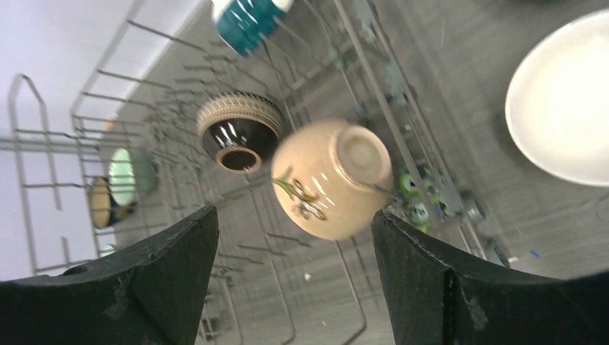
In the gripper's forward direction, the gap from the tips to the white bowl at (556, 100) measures 4.0 in.
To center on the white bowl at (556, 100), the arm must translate right.
